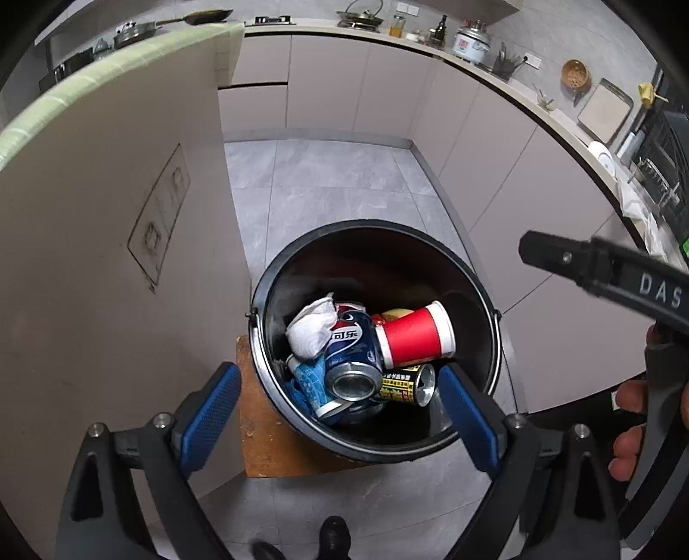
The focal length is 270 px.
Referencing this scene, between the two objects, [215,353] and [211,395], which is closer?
[211,395]

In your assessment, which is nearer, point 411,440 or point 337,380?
point 411,440

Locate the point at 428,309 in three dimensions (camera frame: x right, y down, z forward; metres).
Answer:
(0.104, 0.019, 0.284)

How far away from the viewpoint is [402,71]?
1.101m

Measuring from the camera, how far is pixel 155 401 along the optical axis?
0.688 ft

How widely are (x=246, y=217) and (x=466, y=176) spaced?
108.6 cm

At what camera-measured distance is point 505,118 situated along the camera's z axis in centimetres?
72.1

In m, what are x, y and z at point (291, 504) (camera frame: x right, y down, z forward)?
(-0.139, 0.656, 0.610)

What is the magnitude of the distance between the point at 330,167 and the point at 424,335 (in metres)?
1.376

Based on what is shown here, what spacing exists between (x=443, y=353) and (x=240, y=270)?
2.107 ft

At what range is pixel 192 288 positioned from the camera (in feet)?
1.185

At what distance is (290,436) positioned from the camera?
1.186 feet

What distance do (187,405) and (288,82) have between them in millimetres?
1667

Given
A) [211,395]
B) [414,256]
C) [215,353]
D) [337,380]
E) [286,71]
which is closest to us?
[211,395]

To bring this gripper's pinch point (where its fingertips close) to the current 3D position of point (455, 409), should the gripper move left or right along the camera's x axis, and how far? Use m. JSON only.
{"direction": "right", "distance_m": 0.047}

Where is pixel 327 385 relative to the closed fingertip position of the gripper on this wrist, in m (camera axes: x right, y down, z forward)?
(-0.009, 0.063, 0.134)

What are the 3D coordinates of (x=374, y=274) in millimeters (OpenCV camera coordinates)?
(50, -24, 336)

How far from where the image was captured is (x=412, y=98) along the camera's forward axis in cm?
126.5

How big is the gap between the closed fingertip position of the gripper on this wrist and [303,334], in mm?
158

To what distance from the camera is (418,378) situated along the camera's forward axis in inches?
10.65

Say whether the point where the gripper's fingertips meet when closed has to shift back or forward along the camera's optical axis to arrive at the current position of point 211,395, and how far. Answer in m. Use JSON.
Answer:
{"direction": "back", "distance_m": 0.046}

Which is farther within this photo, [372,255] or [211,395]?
[372,255]

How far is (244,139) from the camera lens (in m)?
1.467

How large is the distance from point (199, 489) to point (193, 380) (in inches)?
6.60

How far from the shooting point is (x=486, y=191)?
96.2cm

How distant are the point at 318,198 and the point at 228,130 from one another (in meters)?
0.869

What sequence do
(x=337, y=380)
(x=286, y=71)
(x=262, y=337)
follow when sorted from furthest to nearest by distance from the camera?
(x=286, y=71), (x=337, y=380), (x=262, y=337)
